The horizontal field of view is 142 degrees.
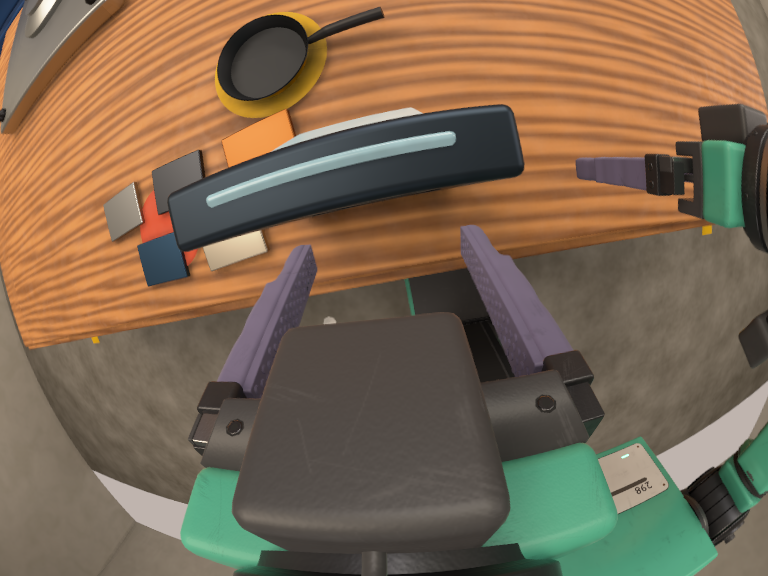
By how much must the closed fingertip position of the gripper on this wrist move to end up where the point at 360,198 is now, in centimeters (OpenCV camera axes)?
(-1.6, -3.3, 1.7)

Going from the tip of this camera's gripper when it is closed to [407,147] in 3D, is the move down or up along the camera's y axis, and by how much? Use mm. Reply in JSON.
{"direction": "up", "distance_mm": 62}

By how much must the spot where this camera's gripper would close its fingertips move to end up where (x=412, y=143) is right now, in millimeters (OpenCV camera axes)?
(15, -64, 2)

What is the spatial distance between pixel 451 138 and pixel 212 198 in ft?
0.53

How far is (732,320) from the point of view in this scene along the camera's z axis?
4.094 ft

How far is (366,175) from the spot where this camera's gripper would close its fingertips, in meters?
0.05

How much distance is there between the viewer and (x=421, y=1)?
383mm

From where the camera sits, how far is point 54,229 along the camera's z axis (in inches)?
22.08

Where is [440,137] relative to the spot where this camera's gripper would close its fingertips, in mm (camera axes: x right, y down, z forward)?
(32, -68, 0)

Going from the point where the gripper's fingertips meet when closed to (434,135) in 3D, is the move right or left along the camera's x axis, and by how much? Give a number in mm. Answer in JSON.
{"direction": "right", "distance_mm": 29}

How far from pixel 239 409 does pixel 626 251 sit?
5.646ft

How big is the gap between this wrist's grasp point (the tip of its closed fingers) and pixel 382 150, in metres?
0.06

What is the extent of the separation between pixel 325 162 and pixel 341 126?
0.20 m

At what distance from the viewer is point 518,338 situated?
0.09 meters

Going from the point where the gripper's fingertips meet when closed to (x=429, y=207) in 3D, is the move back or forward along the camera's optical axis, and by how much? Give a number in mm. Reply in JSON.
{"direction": "forward", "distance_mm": 331}

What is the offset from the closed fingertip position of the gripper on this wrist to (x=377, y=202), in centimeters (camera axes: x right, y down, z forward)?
(-1.2, -12.0, 33.4)

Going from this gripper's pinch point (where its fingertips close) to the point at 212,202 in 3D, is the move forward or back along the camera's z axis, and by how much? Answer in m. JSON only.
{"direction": "forward", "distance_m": 0.020}

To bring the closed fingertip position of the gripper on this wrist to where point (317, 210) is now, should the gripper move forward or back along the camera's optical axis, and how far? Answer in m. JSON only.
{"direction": "forward", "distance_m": 0.022}

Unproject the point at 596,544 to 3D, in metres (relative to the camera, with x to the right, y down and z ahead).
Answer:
(0.210, 0.253, 0.177)

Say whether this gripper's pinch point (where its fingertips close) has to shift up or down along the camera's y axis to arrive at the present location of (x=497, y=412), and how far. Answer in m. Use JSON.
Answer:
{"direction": "down", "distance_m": 0.047}
